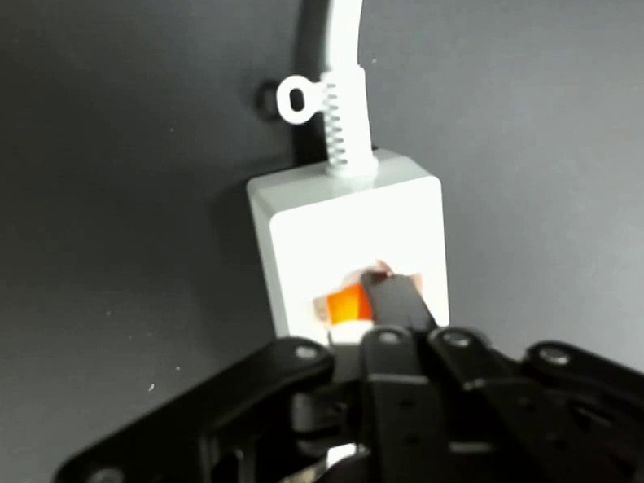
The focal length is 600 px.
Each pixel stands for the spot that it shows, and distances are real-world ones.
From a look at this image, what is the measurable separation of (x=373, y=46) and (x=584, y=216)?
106 mm

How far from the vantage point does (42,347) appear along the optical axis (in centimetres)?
19.0

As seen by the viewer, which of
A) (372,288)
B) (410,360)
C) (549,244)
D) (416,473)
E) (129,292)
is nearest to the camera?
(416,473)

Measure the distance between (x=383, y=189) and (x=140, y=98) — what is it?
75mm

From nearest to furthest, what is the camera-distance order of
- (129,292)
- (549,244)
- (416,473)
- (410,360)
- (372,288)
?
(416,473)
(410,360)
(372,288)
(129,292)
(549,244)

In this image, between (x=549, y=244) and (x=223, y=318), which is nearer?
(x=223, y=318)

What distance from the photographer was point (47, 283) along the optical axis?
0.18 meters

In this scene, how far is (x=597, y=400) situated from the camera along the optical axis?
0.11 metres

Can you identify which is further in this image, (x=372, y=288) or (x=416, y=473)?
(x=372, y=288)

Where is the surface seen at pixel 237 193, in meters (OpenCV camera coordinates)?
(-0.027, -0.015, 0.189)

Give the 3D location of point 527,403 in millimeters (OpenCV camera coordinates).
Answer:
(34, 27, 101)

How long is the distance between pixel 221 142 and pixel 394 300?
0.07m

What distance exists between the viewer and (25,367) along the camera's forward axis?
0.19m

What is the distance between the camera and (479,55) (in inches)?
7.70

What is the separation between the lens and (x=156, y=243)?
7.40 inches

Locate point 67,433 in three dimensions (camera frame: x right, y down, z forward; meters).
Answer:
(-0.089, 0.067, 0.203)

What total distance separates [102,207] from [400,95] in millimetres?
100

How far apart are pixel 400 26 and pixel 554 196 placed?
0.09m

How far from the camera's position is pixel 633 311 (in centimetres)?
25.3

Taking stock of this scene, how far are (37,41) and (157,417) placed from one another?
11.5 centimetres

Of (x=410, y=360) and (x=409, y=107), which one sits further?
(x=409, y=107)

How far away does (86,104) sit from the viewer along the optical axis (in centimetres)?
16.8

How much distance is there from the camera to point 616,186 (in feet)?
0.75
